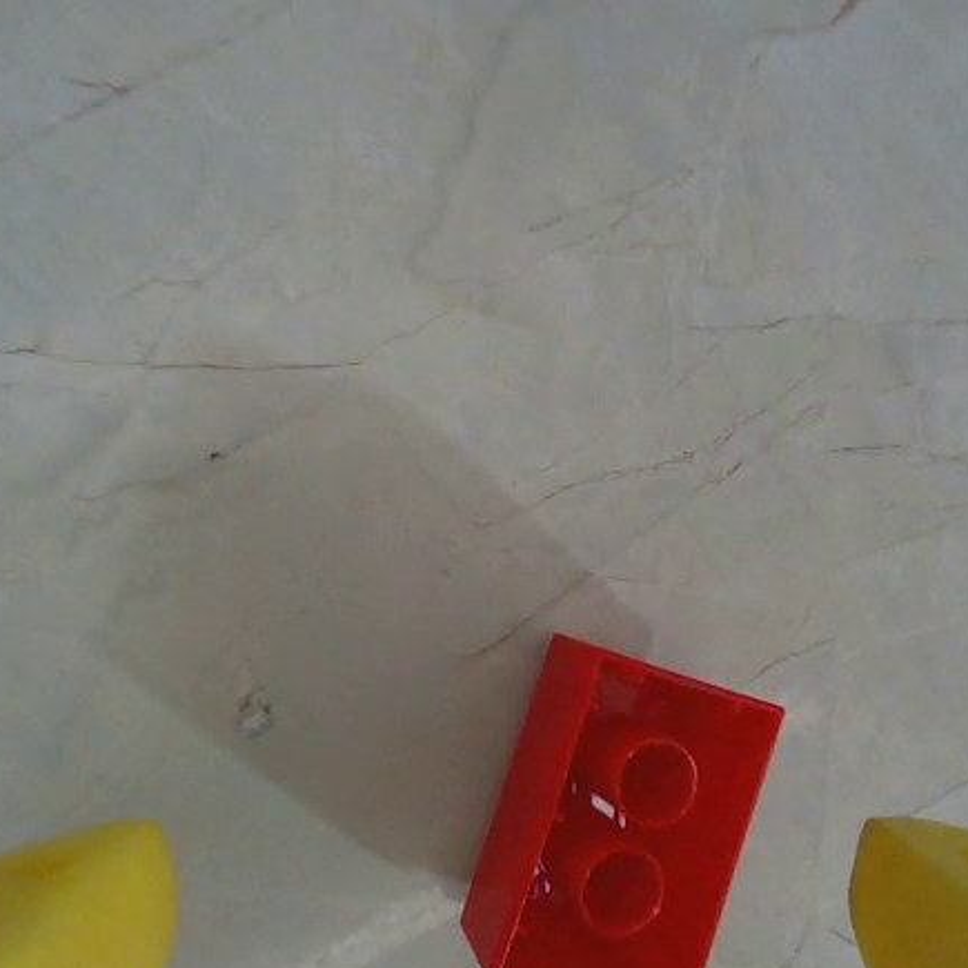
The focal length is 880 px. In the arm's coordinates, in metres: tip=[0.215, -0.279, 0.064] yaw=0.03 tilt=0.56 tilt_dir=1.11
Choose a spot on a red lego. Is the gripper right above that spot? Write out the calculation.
Red lego: pixel (626, 855)
Going straight down, the gripper lands at: (426, 772)
Error right in the image: about 0.025 m
Error up in the image: about -0.010 m
Image right, in the arm's axes = (cos(yaw), sin(yaw)) = (cos(0.03), sin(0.03)) = (1.000, 0.030)
Image up, in the arm's axes = (-sin(yaw), cos(yaw)) = (-0.030, 1.000)
Move = error right * image right + error up * image up = 0.025 * (1.000, 0.030) + (-0.010) * (-0.030, 1.000) = (0.025, -0.009) m
Target = tip + move = (0.215, -0.279) + (0.025, -0.009) = (0.240, -0.288) m
Length of the move = sqrt(0.025^2 + (-0.009)^2) = 0.027 m
Lined up (within 0.02 m)? 0.027 >= 0.02, so no
